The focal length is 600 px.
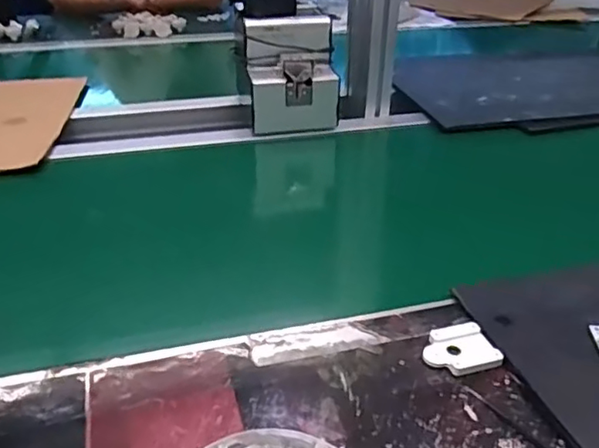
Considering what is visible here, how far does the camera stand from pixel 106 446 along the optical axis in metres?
0.395

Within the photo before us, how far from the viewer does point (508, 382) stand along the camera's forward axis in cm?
44.1

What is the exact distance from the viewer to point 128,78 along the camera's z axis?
1715 millimetres

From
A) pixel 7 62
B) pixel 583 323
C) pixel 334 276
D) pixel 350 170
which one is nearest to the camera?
pixel 583 323

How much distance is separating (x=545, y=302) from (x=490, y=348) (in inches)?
3.56

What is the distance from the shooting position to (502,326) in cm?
48.7

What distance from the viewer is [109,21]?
137.6cm

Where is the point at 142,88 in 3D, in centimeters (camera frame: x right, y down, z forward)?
(-45.9, -39.7, 174.3)

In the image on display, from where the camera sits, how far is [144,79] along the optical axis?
1715 mm

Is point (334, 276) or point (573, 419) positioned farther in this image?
point (334, 276)

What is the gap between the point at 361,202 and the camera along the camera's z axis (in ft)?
3.421

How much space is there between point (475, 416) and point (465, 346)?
0.210ft

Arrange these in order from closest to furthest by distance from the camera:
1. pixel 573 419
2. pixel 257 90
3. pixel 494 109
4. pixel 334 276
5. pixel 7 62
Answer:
pixel 573 419
pixel 257 90
pixel 494 109
pixel 334 276
pixel 7 62

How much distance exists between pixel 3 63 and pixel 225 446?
1264 millimetres

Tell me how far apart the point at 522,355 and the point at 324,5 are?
49.53 inches

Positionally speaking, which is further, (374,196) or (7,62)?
(7,62)

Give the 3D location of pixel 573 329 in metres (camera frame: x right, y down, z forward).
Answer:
(0.224, 0.086, 0.484)

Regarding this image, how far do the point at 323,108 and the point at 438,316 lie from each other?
0.420 meters

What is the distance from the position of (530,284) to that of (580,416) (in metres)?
0.154

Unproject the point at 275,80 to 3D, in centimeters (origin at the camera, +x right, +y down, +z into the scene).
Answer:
(-3.3, -19.6, 81.3)

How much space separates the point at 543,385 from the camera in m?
0.433

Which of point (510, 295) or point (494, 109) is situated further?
point (494, 109)

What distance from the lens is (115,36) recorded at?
1.362 metres
